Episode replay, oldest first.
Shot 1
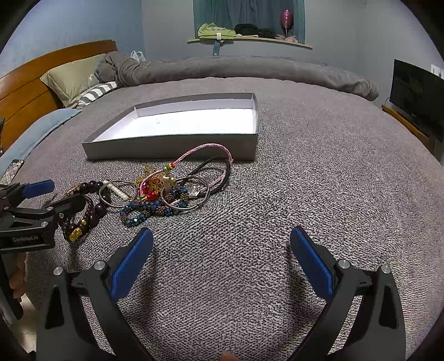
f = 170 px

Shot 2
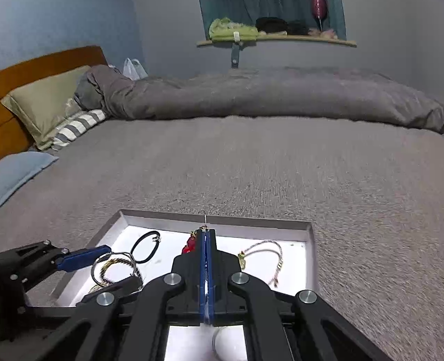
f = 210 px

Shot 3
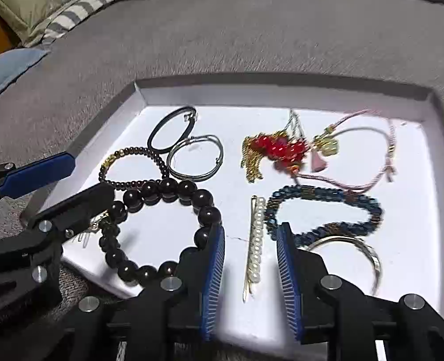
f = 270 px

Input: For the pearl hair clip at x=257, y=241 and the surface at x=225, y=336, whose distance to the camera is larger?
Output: The pearl hair clip at x=257, y=241 lies farther out.
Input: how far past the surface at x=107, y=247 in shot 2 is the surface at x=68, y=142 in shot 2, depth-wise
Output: Something like 23.0 inches.
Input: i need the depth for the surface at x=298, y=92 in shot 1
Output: The camera is 18.9 inches from the surface at x=298, y=92 in shot 1.
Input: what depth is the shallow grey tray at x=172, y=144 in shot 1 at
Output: The depth is 7.6 inches.
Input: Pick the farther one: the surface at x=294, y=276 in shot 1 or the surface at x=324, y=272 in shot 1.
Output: The surface at x=294, y=276 in shot 1, I'd say.
